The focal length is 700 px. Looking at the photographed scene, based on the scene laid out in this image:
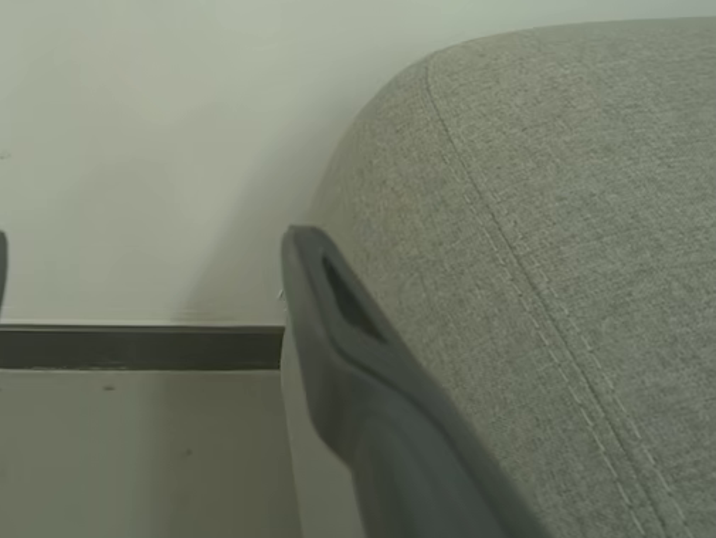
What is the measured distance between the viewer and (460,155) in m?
0.278

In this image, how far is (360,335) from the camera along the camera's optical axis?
0.092 m

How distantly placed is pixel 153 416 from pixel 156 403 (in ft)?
0.042

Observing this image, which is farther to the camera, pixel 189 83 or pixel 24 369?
pixel 24 369

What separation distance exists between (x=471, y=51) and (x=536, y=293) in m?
0.163

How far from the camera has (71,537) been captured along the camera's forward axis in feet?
1.473

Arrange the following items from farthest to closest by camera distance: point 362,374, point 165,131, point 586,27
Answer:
point 165,131
point 586,27
point 362,374

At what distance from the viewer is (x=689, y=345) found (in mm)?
198

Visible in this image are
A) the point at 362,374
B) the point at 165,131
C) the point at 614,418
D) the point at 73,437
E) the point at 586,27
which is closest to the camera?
the point at 362,374

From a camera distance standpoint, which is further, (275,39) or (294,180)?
(294,180)

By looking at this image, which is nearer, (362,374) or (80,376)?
(362,374)

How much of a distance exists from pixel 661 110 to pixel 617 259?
0.258 feet

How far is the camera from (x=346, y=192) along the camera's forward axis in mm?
337

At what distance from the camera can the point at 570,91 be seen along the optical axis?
288mm

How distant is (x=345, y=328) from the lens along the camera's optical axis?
9.2cm

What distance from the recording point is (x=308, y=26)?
386 millimetres

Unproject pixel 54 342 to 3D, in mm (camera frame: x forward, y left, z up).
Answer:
(522, 240, -61)

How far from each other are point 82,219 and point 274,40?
0.182 metres

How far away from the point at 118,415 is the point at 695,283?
43.1cm

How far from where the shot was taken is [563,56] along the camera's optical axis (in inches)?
12.40

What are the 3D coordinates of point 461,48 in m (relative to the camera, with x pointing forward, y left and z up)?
(0.352, -0.048, 0.106)

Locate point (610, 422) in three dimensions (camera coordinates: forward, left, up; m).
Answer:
(0.190, -0.059, -0.037)

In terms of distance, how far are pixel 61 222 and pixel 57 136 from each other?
2.77 inches
